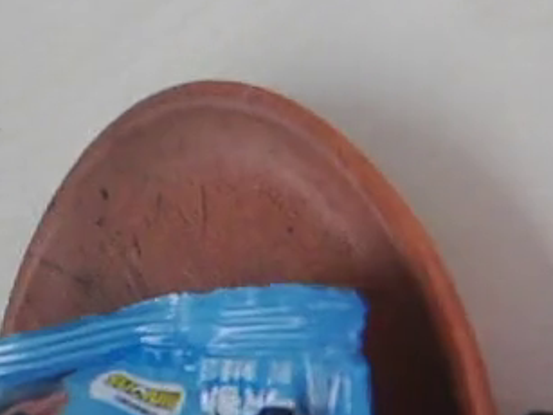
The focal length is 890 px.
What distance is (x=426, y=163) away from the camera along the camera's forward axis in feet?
0.49

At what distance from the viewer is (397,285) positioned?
13.2 cm

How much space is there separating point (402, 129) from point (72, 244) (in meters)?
0.09

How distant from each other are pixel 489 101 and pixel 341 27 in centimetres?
4.0

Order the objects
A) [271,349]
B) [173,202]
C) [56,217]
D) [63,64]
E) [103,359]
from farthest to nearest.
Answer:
[63,64], [56,217], [173,202], [103,359], [271,349]

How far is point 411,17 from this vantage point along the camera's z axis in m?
0.16

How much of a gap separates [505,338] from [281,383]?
3.5cm

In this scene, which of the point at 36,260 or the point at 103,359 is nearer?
the point at 103,359

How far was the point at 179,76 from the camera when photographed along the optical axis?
0.21 meters

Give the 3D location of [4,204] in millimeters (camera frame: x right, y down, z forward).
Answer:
(-76, 0, 265)

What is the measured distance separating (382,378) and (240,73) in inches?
3.30

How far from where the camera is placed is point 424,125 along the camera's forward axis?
15.1 cm

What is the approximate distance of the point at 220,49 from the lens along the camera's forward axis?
0.20m

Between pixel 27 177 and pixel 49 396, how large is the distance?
0.11 meters

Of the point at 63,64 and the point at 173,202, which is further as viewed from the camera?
the point at 63,64

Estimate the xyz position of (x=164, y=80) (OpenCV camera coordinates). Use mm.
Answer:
(-25, -29, 213)

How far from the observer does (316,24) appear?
0.578 ft

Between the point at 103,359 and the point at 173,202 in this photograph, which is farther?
the point at 173,202

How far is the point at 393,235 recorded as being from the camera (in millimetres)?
133

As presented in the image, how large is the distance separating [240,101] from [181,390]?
2.19 inches

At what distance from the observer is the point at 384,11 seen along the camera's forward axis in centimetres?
16.2

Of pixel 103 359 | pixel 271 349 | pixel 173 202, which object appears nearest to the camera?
pixel 271 349

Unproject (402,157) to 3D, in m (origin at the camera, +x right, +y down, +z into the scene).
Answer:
(0.022, -0.009, 0.154)
